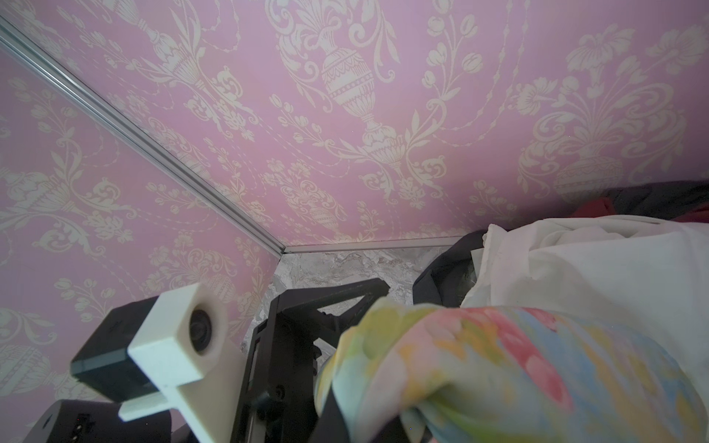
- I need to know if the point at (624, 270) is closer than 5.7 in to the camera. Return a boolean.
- false
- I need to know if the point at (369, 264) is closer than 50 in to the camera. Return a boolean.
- true
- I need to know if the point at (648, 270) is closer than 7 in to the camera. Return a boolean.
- false
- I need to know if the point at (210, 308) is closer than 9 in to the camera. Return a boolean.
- true
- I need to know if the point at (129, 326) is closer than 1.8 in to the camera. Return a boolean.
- false
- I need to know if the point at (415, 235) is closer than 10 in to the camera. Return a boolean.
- false
